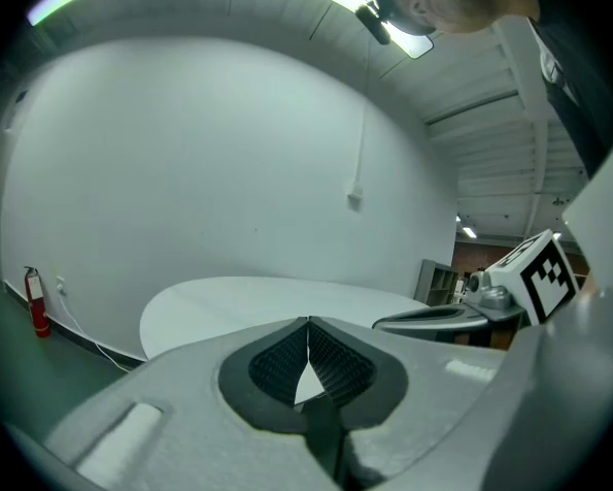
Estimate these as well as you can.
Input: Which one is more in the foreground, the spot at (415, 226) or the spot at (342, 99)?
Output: the spot at (342, 99)
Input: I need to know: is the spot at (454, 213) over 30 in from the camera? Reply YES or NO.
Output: YES
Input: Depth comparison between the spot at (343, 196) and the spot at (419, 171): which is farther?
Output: the spot at (419, 171)
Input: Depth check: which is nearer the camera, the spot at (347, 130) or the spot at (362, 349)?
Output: the spot at (362, 349)
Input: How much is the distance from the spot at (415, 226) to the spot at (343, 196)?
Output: roughly 32.9 in
